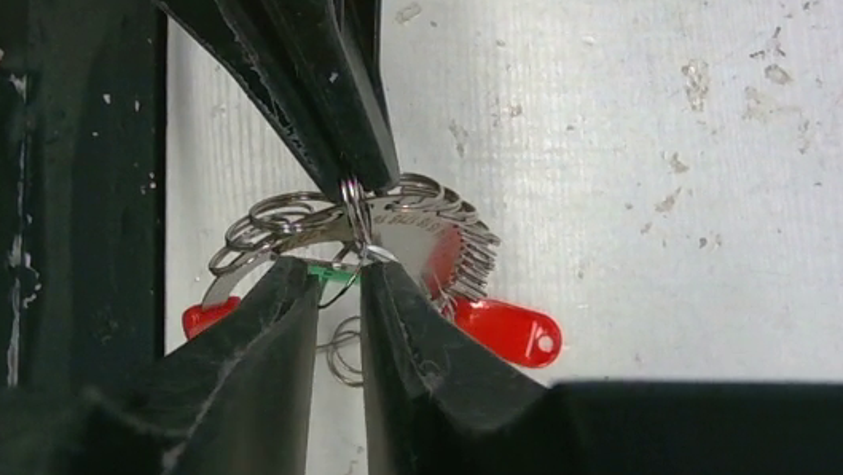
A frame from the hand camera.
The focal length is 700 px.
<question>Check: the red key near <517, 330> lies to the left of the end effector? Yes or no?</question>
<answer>no</answer>
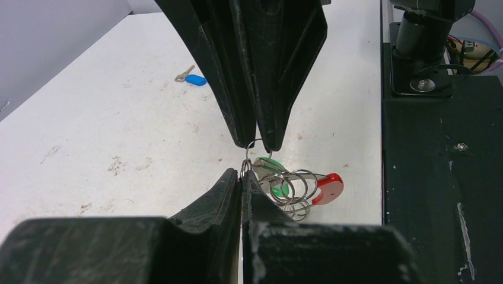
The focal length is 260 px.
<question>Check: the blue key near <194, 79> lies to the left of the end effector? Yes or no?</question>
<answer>yes</answer>
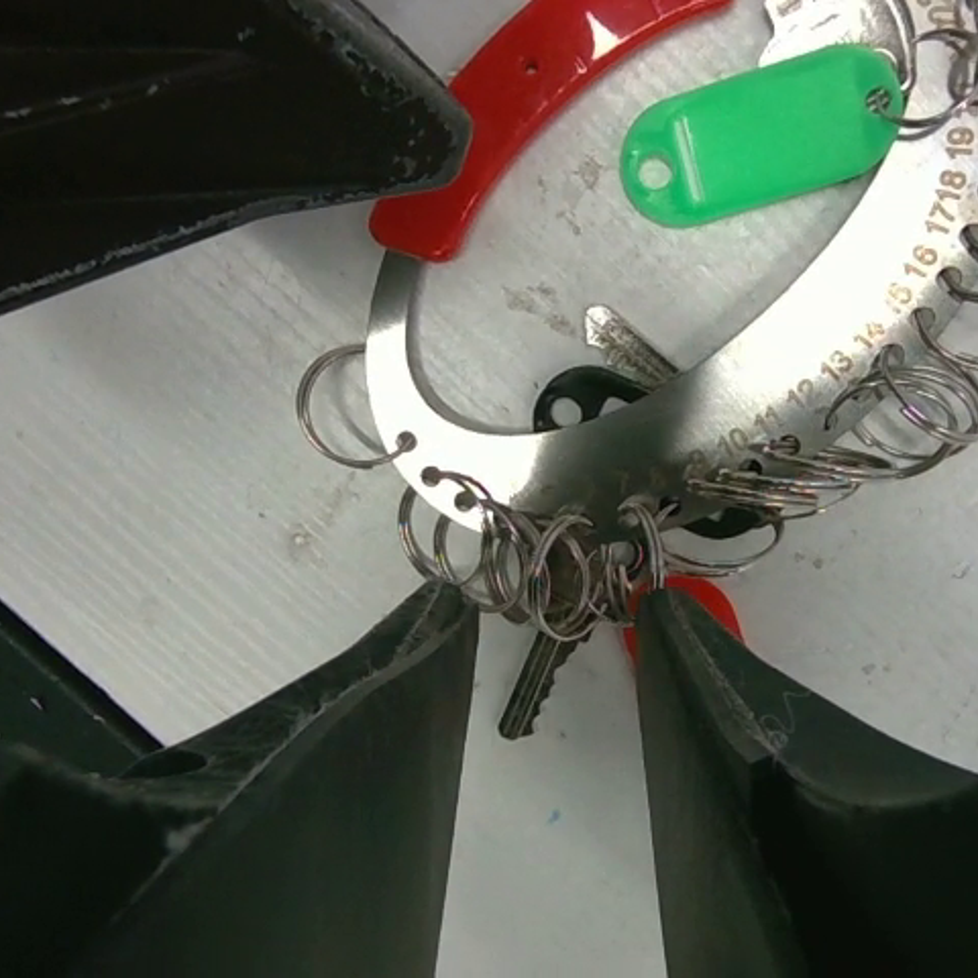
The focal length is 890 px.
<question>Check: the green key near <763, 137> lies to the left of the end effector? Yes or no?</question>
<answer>no</answer>
